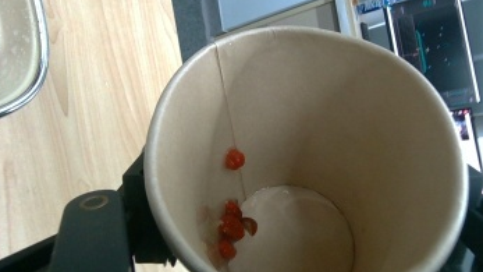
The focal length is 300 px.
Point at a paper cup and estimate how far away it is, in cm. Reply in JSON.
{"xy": [309, 156], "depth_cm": 13.3}
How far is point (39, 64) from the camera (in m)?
0.158
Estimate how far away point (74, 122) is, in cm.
29.8
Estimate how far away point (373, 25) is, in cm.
187.7
